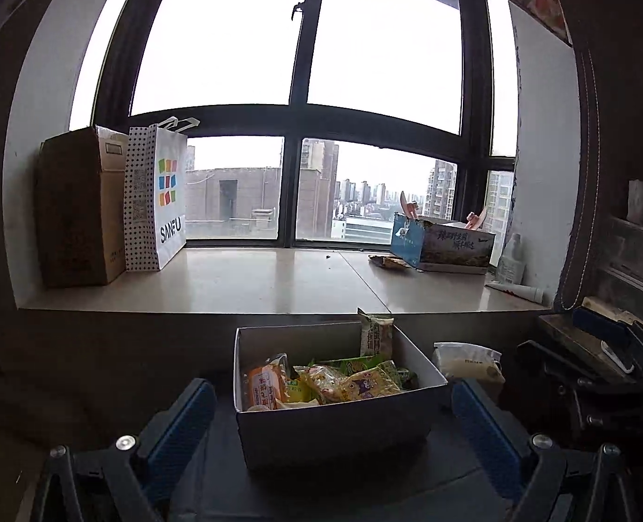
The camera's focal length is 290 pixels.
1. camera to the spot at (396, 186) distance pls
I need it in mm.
Somewhere near 1084 millimeters.
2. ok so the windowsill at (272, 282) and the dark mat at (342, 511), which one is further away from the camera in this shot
The windowsill is the farther one.
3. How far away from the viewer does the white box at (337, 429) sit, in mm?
316 millimeters or so.
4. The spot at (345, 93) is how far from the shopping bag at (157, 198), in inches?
Looks like 28.9 inches.
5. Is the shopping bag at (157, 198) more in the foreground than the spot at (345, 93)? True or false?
True.
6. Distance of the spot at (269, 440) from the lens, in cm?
29.6 centimeters from the camera.
